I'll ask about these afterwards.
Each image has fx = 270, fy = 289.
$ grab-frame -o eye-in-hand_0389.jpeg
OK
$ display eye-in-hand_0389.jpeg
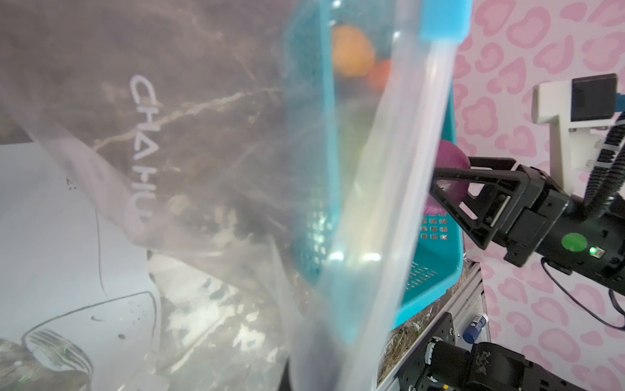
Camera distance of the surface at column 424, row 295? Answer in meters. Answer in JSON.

{"value_m": 0.345}

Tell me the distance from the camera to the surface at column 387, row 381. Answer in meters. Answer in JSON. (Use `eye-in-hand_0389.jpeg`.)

{"value_m": 0.445}

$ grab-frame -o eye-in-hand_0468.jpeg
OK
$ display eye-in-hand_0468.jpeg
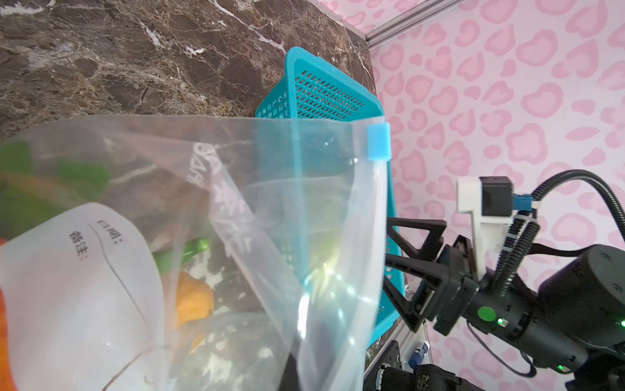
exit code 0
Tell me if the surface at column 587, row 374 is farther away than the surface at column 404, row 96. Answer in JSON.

{"value": false}

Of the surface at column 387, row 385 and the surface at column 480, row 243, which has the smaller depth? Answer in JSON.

{"value": "surface at column 480, row 243"}

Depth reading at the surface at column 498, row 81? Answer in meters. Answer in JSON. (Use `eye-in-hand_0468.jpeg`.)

{"value_m": 0.648}

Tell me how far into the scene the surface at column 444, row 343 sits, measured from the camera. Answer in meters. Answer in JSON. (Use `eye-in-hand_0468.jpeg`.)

{"value_m": 0.815}

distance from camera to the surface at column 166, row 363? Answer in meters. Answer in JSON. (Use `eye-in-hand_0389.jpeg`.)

{"value_m": 0.234}

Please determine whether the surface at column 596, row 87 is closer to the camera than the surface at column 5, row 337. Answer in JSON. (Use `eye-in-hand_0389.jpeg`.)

{"value": false}

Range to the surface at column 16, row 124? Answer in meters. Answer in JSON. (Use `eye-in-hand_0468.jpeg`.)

{"value_m": 0.205}

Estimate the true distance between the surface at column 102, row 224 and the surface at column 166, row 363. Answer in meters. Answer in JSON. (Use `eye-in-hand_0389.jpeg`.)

{"value_m": 0.121}

